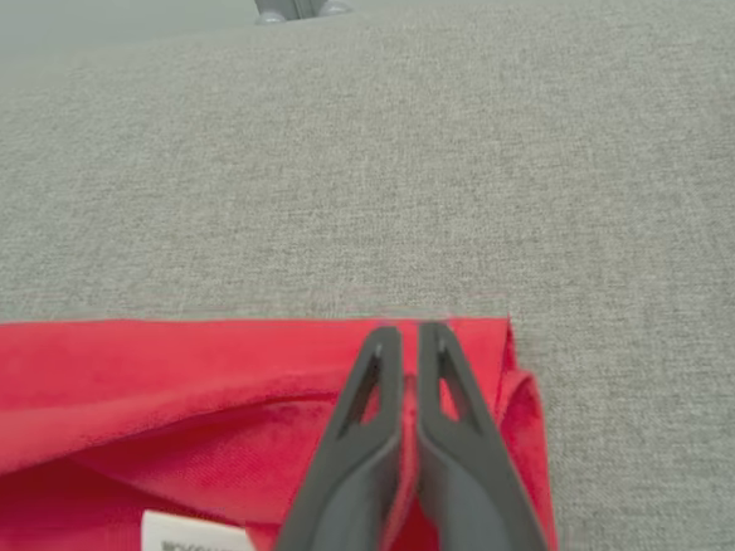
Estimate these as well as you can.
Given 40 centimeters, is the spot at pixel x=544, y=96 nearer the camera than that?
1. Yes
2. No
1
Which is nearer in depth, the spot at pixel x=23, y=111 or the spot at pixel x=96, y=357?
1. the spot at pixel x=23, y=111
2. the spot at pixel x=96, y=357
2
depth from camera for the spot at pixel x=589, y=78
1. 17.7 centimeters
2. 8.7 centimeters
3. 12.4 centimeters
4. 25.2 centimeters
4
